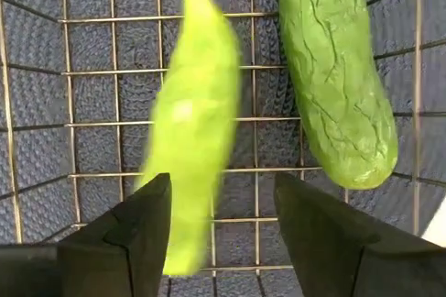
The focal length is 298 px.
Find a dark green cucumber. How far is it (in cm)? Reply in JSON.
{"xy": [334, 77], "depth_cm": 12.8}
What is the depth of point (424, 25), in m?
0.161
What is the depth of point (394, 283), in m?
0.050
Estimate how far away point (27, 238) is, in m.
0.171
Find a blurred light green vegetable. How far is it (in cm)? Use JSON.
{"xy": [192, 123], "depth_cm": 13.0}
